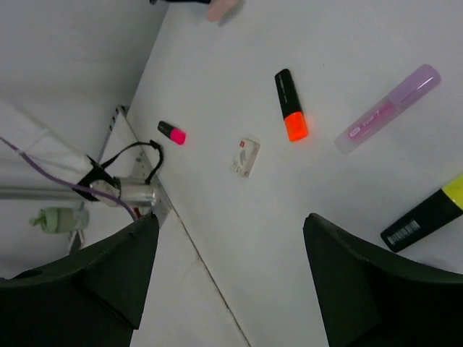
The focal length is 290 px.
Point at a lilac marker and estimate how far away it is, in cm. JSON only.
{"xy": [425, 79], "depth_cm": 27.3}
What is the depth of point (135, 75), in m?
0.828
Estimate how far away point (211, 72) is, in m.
0.529
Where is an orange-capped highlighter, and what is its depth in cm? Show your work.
Pixel: (293, 116)
Edges: (281, 107), (299, 102)
Size in pixels = √((299 − 281)² + (107 − 102)²) = 19 px
Real size ≈ 2.4 cm
Depth = focal length × real size ÷ size in pixels = 290 × 2.4 ÷ 19 = 36.6 cm
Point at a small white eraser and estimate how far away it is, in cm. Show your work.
Pixel: (248, 148)
Edges: (238, 174), (251, 140)
Size in pixels = √((251 − 238)² + (174 − 140)²) = 36 px
Real size ≈ 5.5 cm
Depth = focal length × real size ÷ size in pixels = 290 × 5.5 ÷ 36 = 44.3 cm
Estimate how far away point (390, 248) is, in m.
0.284
